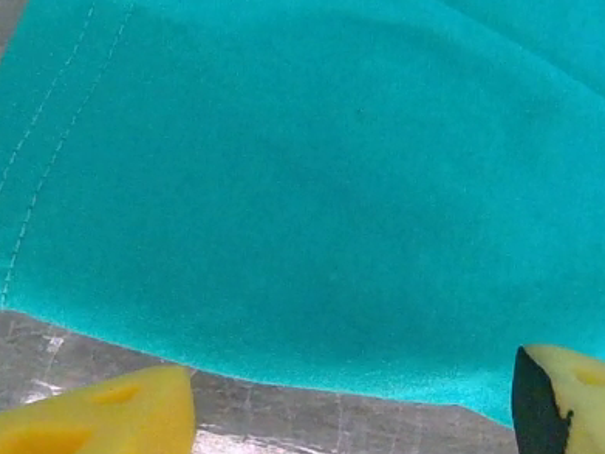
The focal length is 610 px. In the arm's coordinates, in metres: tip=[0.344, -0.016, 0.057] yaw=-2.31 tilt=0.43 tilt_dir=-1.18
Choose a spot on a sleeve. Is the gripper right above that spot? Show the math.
Sleeve: pixel (322, 200)
Spot straight below the gripper: (319, 304)
Gap right in the picture ≈ 0.002 m
Gap up in the picture ≈ 0.022 m
Picture right, in the arm's axes = (cos(yaw), sin(yaw)) = (cos(-2.31), sin(-2.31)) = (-0.674, -0.739)
Picture up, in the arm's axes = (-sin(yaw), cos(yaw)) = (0.739, -0.674)
Move = gap right * picture right + gap up * picture up = 0.002 * (-0.674, -0.739) + 0.022 * (0.739, -0.674) = (0.015, -0.016) m
New position = tip + move = (0.344, -0.016) + (0.015, -0.016) = (0.359, -0.032) m
Distance to move = sqrt(0.015^2 + (-0.016)^2) = 0.022 m
Lined up (within 0.02 m)? 0.022 >= 0.02, so no
